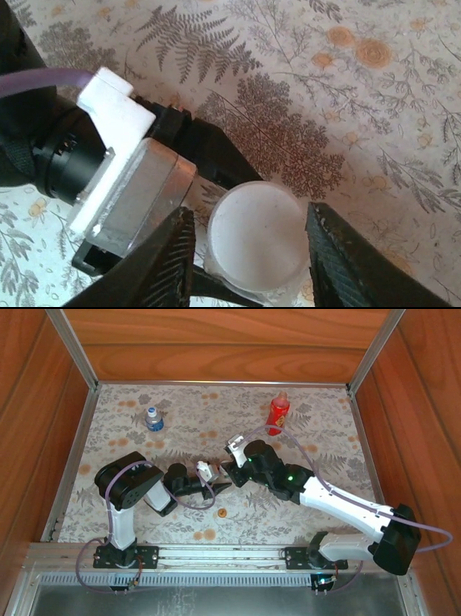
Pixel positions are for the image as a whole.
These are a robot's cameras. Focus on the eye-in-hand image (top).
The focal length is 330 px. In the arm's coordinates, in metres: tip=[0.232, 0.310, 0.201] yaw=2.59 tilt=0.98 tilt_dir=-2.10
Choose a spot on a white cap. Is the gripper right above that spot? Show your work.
White cap: at (255, 240)
Going straight down, the gripper lands at: (253, 234)
Offset right in the image ≈ 0.000 m
Offset up in the image ≈ -0.002 m
Image right, in the arm's axes = (cos(yaw), sin(yaw)) = (cos(2.59), sin(2.59)) = (-0.852, 0.524)
Image up, in the arm's axes = (-sin(yaw), cos(yaw)) = (-0.524, -0.852)
Move = offset right × image right + offset up × image up = 0.000 × (-0.852, 0.524) + (-0.002) × (-0.524, -0.852) = (0.001, 0.002) m
Goal = tip + move = (0.232, 0.310) + (0.001, 0.002) = (0.233, 0.312) m
Distance to move = √(0.001² + 0.002²) = 0.002 m
Lined up (within 0.02 m)? 0.002 < 0.02, so yes
